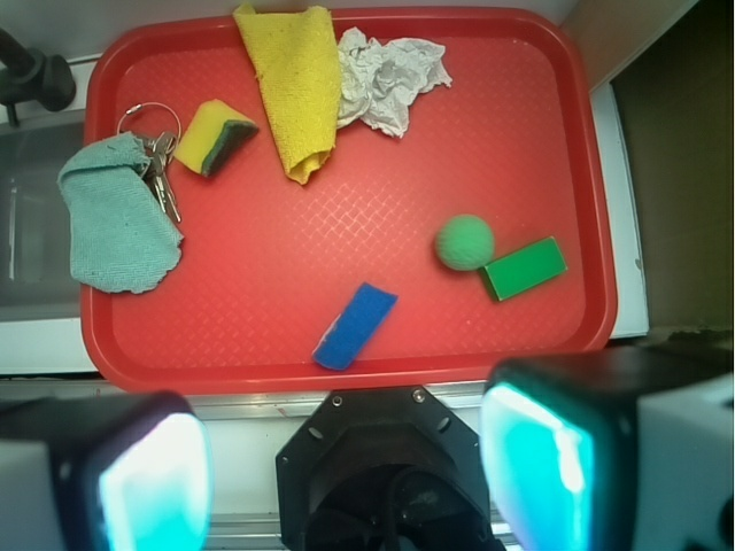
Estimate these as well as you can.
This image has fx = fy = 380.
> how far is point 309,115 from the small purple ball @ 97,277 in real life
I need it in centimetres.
I can't see the small purple ball here.
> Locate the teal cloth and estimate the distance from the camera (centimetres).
115,224, 29.7cm
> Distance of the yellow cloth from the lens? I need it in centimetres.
30.2cm
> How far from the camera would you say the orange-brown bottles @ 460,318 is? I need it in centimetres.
This photo doesn't show any orange-brown bottles.
